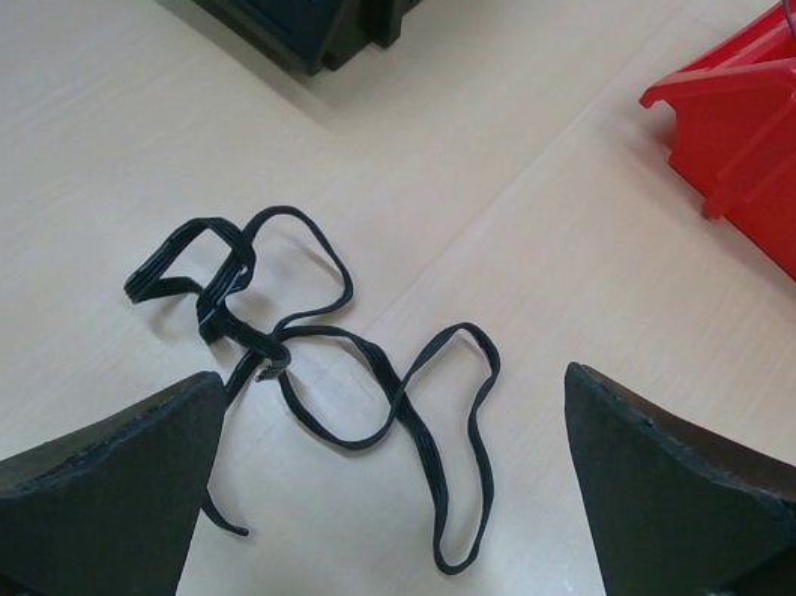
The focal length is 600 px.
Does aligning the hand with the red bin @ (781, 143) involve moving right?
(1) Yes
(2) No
1
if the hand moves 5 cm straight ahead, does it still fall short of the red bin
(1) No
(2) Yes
2
